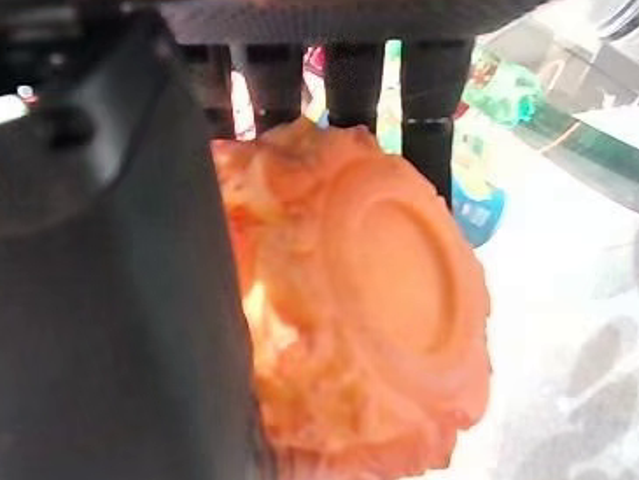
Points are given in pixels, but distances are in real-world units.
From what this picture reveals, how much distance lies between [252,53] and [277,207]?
0.04 m

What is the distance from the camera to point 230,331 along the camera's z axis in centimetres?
7.3

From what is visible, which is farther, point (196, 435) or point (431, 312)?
point (431, 312)

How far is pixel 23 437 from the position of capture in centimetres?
6.1

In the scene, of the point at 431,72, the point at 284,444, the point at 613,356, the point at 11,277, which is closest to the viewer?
the point at 11,277

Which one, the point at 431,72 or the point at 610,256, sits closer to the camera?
the point at 431,72

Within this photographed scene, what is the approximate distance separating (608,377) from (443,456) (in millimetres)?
254

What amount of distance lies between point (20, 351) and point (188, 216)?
0.02 m

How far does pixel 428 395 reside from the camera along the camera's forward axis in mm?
107

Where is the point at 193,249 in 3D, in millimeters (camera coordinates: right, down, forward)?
(-15, 1, 62)

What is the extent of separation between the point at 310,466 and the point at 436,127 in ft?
0.28

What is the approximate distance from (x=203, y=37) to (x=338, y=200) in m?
0.05

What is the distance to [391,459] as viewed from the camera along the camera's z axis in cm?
10.3

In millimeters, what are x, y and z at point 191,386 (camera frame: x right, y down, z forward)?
(-16, 18, 66)

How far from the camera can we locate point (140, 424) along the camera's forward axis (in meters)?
0.06

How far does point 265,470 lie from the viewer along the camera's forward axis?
0.306ft

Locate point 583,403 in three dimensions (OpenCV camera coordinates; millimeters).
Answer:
(152, 93, 324)

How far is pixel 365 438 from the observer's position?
99 mm

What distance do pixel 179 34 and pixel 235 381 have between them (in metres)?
0.05

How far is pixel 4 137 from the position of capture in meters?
0.04

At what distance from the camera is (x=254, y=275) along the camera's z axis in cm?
10.9

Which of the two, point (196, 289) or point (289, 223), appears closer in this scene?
point (196, 289)

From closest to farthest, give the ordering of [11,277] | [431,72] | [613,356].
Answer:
[11,277], [431,72], [613,356]
